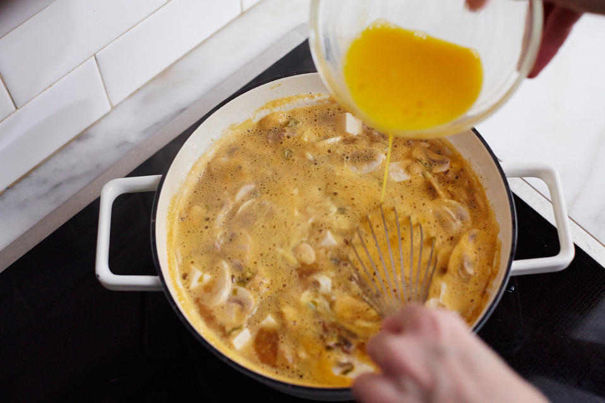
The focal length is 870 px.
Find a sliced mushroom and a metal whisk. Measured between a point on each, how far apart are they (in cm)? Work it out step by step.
Sliced mushroom: pixel (465, 254), depth: about 71.3 cm
Metal whisk: pixel (391, 275), depth: about 70.8 cm
Difference across the image: about 6.3 cm
Depth difference = 71.3 - 70.8 = 0.5 cm
Distance = sqrt(difference across the image^2 + depth difference^2) = sqrt(6.3^2 + 0.5^2) = 6.3 cm
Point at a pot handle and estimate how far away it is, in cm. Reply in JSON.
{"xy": [105, 233], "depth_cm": 67.2}
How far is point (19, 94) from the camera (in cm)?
74.0
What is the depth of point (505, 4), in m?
0.639
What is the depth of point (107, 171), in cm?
81.2
